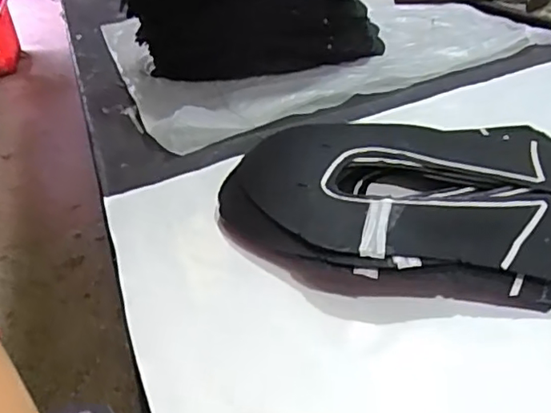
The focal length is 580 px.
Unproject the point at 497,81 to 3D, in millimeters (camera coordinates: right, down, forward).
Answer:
(225, -127, 576)

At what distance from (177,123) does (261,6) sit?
151 millimetres

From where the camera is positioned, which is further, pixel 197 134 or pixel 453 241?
pixel 197 134

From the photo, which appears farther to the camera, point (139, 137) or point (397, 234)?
point (139, 137)

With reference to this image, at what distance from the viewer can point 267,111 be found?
1.898ft

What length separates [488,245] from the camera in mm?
342

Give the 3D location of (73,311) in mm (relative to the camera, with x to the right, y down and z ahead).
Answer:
(-523, 273, 1537)

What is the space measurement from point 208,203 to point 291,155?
0.082 meters

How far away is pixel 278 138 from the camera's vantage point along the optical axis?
0.475 m

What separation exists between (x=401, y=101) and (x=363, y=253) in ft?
0.859

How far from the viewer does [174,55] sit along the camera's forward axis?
703 mm

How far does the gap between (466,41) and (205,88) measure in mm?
309

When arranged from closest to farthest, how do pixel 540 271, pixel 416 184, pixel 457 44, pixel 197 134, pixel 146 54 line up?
pixel 540 271
pixel 416 184
pixel 197 134
pixel 457 44
pixel 146 54

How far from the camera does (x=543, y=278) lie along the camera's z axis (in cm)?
32.3

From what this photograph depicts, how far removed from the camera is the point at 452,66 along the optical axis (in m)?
0.610

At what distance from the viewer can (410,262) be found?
342 millimetres

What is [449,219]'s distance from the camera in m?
0.363

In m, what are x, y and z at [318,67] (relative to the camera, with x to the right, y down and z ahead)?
(0.048, -0.155, 0.644)

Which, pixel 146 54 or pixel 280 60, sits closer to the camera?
pixel 280 60

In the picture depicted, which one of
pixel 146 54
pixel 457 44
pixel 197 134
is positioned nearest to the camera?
pixel 197 134

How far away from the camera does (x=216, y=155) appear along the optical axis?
0.538 metres

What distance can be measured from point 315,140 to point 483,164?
0.417 ft

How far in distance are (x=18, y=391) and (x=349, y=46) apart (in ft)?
1.624
